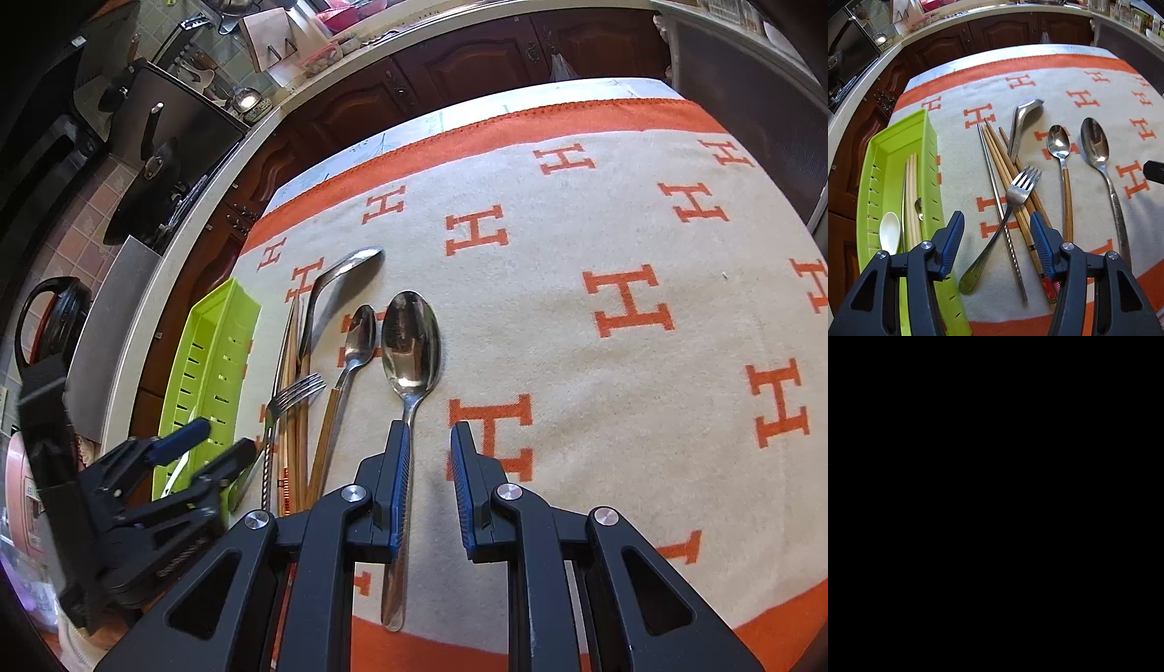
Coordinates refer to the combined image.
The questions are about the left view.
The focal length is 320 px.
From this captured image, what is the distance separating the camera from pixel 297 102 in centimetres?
62.6

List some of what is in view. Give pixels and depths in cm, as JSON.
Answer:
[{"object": "large spoon", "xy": [411, 341], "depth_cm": 18.3}, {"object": "tray", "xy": [211, 352], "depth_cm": 24.7}]

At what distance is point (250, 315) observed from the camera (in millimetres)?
304

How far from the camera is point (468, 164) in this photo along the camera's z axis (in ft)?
0.860

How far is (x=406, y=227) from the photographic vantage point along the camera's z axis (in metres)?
0.259

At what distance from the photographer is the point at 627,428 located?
0.429 ft

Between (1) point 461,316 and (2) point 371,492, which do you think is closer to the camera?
(2) point 371,492

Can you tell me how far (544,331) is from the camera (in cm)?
17.0

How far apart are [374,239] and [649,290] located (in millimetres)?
224

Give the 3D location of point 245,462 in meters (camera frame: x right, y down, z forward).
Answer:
(-0.119, 0.070, 0.173)

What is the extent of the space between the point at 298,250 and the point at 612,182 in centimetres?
32.2

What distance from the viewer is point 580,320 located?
0.534 feet

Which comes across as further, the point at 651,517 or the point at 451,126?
the point at 451,126

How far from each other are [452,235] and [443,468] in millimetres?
166

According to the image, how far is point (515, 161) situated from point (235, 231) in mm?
584

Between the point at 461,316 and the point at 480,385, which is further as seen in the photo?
the point at 461,316

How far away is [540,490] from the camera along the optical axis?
0.455ft

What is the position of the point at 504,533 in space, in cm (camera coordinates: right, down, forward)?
(1.9, 4.4, 6.9)
